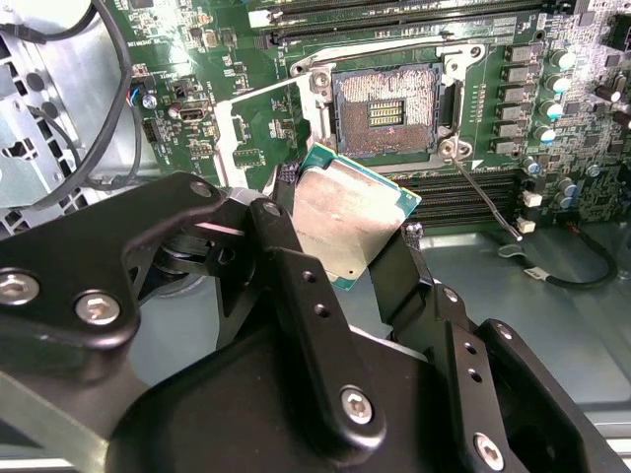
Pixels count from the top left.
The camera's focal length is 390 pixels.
Check this for me: is the bare socket wider than 2.5 cm? (Y/N) Y
right or left: where does the chip have to go to get to the green board seen at (238, 58)? left
If the bare socket were picked up and set down at the green board seen at (238, 58), which way would it have moved across the image: left or right? left
compared to the bare socket, is the chip farther from or closer to the camera? closer
In the camera image, is the chip up or down from the bare socket? down
Picture-wise, does getting the green board seen at (238, 58) to the chip require moving it down or up? down
